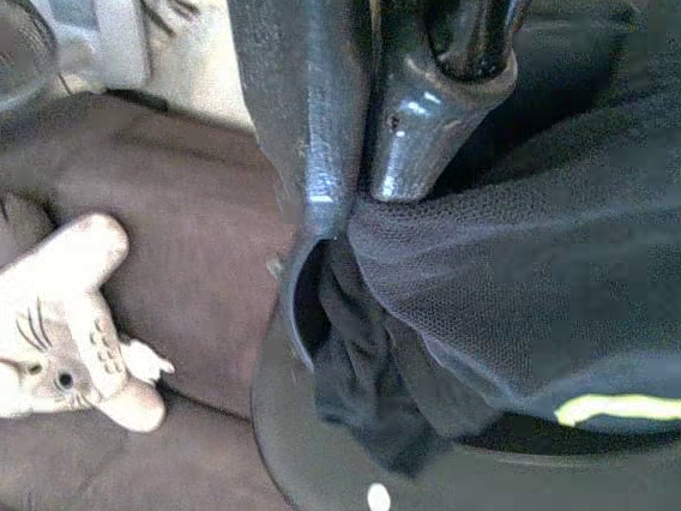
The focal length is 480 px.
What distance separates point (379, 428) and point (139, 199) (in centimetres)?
51.6

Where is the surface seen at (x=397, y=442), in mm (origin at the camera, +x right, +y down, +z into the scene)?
(43, 141, 359)

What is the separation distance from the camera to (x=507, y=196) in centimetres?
8.1

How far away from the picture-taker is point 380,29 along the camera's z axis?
2.41 inches

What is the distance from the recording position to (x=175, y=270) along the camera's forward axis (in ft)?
2.353

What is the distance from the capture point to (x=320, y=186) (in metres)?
0.068

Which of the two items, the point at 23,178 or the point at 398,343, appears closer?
the point at 398,343

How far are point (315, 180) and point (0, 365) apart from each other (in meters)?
0.774

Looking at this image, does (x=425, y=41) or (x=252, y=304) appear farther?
(x=252, y=304)

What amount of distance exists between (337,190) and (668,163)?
0.244 feet

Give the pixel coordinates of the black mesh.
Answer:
[531,299]

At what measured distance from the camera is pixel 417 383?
341mm

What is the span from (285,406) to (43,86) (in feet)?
1.795

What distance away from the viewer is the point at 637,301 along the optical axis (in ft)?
0.426

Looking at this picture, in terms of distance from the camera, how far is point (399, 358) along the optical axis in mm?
336

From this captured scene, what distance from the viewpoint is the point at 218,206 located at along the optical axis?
2.283 ft

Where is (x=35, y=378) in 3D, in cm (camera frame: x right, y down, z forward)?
(-44.9, 18.1, 69.7)

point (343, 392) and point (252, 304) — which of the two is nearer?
point (343, 392)
